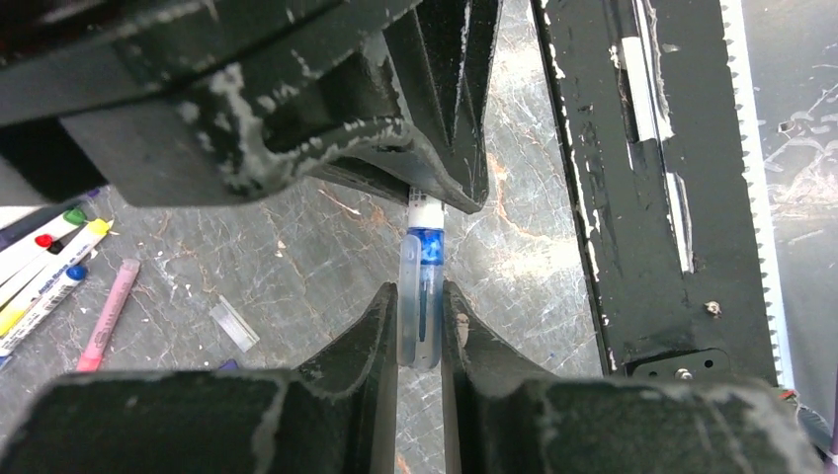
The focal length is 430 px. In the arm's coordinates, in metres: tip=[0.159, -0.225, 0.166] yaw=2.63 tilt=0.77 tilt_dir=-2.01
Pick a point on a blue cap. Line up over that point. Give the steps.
Blue cap: at (423, 306)
Where the gripper would land: (438, 239)
Offset right in the picture: about 0.003 m
Offset up in the picture: about 0.001 m
Picture right, in the arm's axes = (cos(yaw), sin(yaw)) = (cos(2.63), sin(2.63)) = (-0.872, 0.490)
Picture up, in the arm's axes = (-sin(yaw), cos(yaw)) = (-0.490, -0.872)
Move = offset right * picture right + offset up * picture up = 0.003 * (-0.872, 0.490) + 0.001 * (-0.490, -0.872) = (-0.003, 0.001) m
Goal = tip + move = (0.159, -0.225) + (-0.003, 0.001) = (0.156, -0.224) m
Distance to move = sqrt((-0.003)^2 + 0.001^2) = 0.003 m
Lined up to begin with (within 0.02 m)? 0.003 < 0.02, so yes
